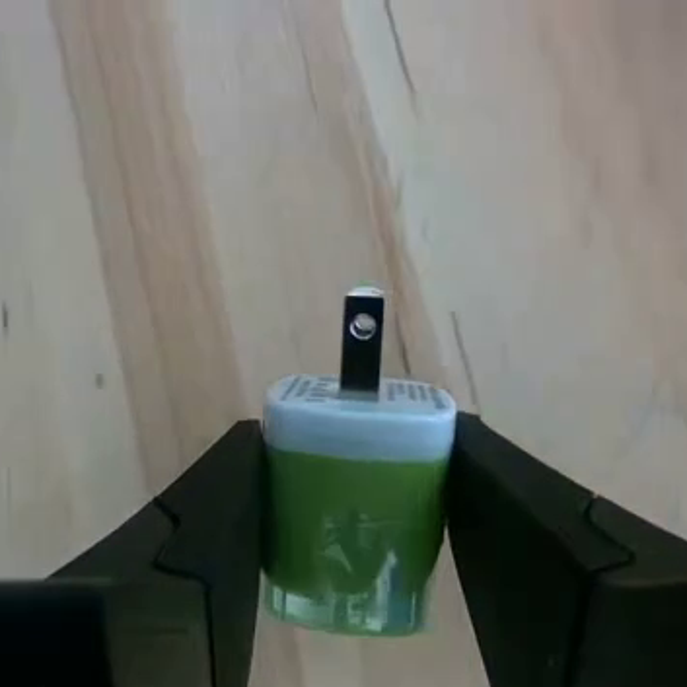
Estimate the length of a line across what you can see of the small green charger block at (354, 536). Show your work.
True size: about 3.7 cm
Edges: (350, 634), (361, 396)
Size in pixels = sqrt((361 - 350)^2 + (634 - 396)^2) = 238 px
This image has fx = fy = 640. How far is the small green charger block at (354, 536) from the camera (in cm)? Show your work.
Distance from the camera = focal length * true size / size in pixels = 640 * 3.7 / 238 = 9.9 cm
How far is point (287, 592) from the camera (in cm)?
9.8
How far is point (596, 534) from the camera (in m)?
0.066
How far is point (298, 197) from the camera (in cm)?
15.2
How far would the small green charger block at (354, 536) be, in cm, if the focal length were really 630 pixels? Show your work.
Distance from the camera = focal length * true size / size in pixels = 630 * 3.7 / 238 = 9.8 cm
